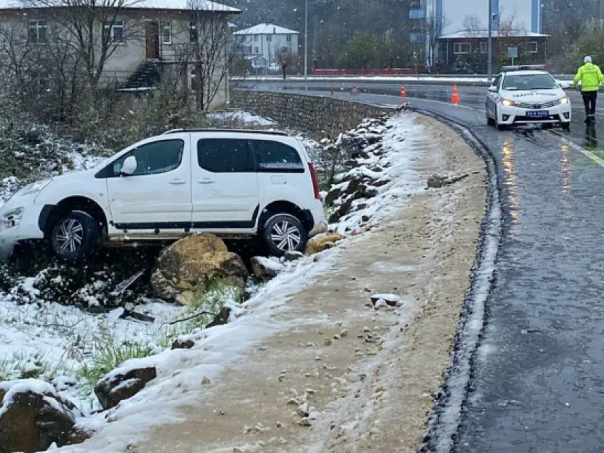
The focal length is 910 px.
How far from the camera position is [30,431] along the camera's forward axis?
5.61 meters

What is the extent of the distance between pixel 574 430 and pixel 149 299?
7.98m

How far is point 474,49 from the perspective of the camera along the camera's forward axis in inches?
3006

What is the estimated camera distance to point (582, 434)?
455 centimetres

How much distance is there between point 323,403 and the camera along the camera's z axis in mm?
5532

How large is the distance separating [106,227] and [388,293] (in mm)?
5445

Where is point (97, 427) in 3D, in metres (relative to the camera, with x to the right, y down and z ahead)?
(-1.24, 1.23, 5.49)

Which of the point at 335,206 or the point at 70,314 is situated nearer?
the point at 70,314

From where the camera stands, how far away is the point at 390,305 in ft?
24.9

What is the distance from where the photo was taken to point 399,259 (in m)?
9.49

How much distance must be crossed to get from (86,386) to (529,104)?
1649 centimetres

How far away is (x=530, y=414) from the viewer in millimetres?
4818

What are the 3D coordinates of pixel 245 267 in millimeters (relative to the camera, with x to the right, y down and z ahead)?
(-732, 535, 11729)

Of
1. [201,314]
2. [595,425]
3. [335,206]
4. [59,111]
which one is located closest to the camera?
[595,425]

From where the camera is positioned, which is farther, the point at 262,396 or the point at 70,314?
the point at 70,314

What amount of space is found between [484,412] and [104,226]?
8.27 meters

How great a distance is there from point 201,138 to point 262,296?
4469 mm

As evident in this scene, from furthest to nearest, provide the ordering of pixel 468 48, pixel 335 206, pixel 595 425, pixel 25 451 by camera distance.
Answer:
pixel 468 48
pixel 335 206
pixel 25 451
pixel 595 425

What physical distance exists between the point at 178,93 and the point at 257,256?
22.7 meters

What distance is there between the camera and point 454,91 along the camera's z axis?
3486cm

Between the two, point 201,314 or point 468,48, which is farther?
point 468,48

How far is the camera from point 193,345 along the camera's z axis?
280 inches

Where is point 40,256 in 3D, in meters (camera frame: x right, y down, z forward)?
(-3.55, 0.41, 12.24)
